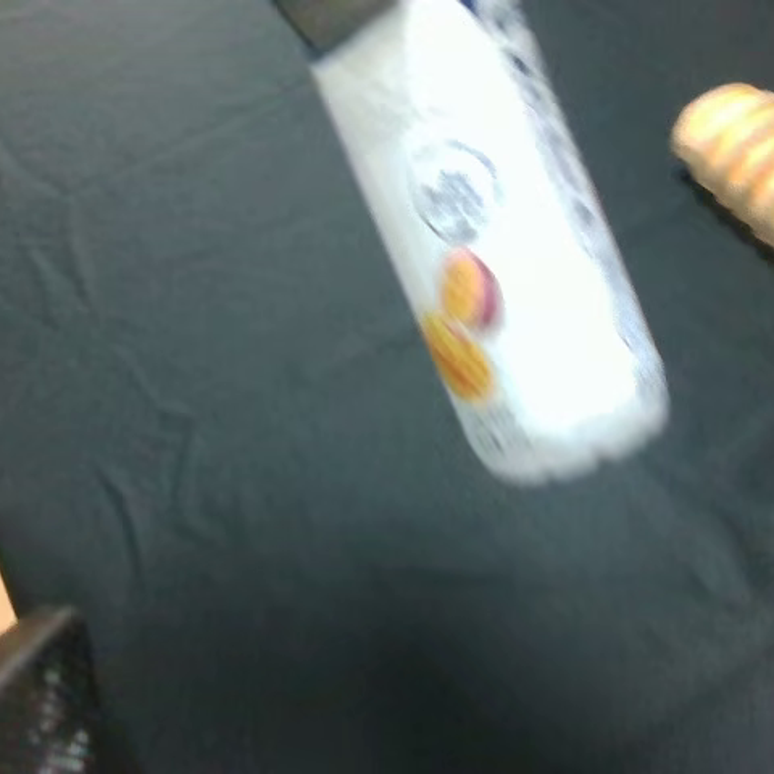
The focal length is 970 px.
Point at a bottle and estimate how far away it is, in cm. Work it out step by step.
Pixel: (449, 120)
Edge pixels: (391, 254), (584, 172)
Size in pixels = sqrt((584 - 391)^2 + (254 - 172)^2) = 210 px
Actual size ≈ 4.6 cm
Distance from the camera = focal length * actual size / size in pixels = 970 * 4.6 / 210 = 21.2 cm
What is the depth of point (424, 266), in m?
0.213
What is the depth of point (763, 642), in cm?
37.2
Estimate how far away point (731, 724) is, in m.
0.357
